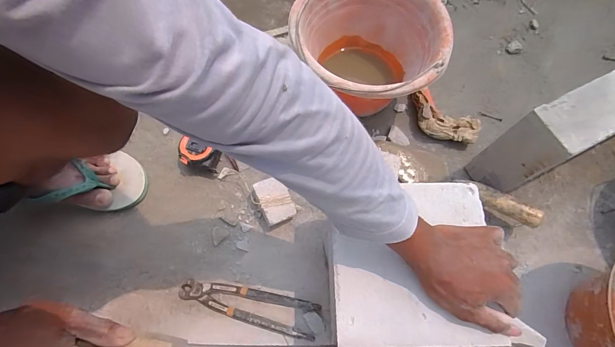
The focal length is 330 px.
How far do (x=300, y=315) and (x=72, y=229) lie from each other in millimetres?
410

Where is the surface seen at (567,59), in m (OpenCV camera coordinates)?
(0.554, -0.242, 0.696)

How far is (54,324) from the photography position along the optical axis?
12.08 inches

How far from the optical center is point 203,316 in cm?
51.5

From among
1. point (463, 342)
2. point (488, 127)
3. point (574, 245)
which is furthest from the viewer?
point (488, 127)

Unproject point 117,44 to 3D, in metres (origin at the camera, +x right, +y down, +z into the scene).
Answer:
(-0.090, -0.061, 0.155)

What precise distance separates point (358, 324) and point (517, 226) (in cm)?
37.5

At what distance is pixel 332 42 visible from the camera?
65.6cm

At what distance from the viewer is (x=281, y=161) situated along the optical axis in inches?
10.04

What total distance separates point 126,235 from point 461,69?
0.73 meters

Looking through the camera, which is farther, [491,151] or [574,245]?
[574,245]

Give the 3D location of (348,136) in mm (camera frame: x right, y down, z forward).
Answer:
(33, -29, 260)

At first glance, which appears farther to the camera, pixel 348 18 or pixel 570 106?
pixel 348 18

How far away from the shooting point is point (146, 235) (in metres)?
0.56

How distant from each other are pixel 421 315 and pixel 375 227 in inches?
5.98

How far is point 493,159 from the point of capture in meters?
0.51

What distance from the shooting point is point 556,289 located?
54.3cm

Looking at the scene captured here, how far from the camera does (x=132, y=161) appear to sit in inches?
23.30

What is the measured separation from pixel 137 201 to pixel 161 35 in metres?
0.48

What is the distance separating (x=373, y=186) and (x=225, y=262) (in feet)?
1.16

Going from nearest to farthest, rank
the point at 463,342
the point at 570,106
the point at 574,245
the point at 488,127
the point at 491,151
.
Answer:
the point at 463,342, the point at 570,106, the point at 491,151, the point at 574,245, the point at 488,127

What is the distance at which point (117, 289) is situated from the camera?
0.53 meters
